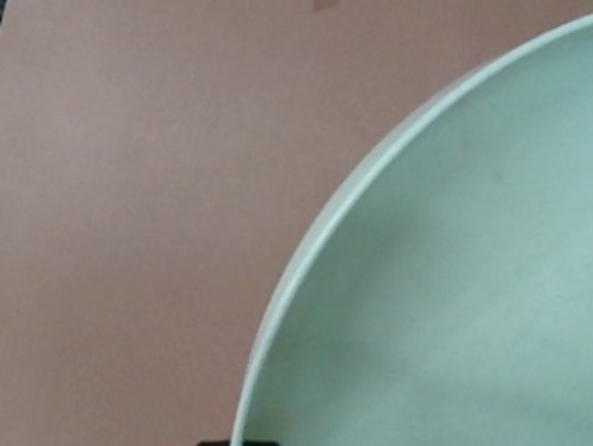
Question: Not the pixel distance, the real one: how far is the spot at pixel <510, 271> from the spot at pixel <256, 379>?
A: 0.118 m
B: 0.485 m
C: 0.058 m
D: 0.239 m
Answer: C

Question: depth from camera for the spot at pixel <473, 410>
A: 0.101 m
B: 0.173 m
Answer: B

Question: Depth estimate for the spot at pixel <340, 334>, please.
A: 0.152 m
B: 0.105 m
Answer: A

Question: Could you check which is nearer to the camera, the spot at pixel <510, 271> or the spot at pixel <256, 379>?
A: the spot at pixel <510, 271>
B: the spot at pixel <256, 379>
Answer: B

